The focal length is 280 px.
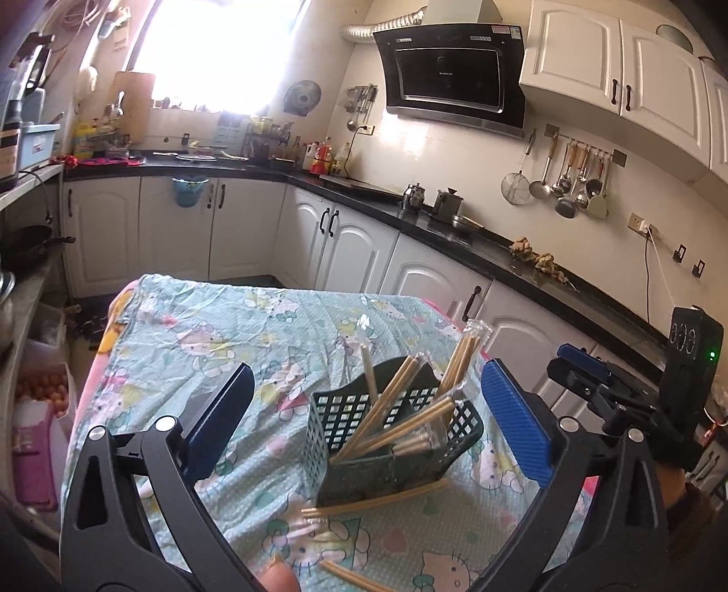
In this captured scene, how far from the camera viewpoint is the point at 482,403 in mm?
453

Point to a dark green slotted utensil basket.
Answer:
[355, 420]

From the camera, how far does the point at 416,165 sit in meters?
1.54

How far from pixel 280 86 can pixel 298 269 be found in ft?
4.52

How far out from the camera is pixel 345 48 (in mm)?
1675

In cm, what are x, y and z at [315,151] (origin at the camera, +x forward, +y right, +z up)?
(176.1, -33.6, 95.9)

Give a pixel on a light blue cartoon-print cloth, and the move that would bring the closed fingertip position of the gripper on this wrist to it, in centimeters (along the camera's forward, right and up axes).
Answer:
(204, 328), offset (30.4, -27.9, -3.2)

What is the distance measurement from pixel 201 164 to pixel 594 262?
1941 mm

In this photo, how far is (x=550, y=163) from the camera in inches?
40.13

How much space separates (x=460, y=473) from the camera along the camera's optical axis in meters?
0.32

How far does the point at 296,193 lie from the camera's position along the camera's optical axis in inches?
57.03

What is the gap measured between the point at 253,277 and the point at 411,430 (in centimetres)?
161.6

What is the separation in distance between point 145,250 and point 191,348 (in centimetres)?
108.3

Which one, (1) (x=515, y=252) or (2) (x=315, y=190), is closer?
(1) (x=515, y=252)

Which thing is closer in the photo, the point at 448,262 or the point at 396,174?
the point at 448,262

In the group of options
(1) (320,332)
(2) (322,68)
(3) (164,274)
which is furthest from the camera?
(2) (322,68)

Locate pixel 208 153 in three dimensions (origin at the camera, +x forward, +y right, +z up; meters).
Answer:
(1.376, -0.949, 0.834)

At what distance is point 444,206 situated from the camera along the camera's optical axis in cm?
129.5

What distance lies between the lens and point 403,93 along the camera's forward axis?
1.39 meters
